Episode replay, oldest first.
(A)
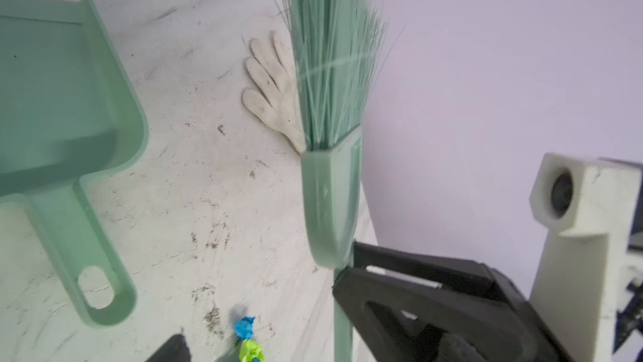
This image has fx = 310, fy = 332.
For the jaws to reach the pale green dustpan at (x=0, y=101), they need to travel 18.8 centimetres to the left, 4.5 centimetres up and 12.4 centimetres forward.
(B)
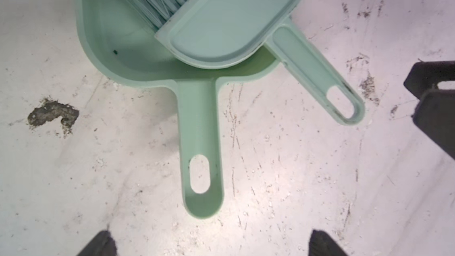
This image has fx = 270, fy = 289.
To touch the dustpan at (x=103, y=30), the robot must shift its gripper 7.5 centimetres to the left, 3.9 centimetres up and 12.8 centimetres forward.
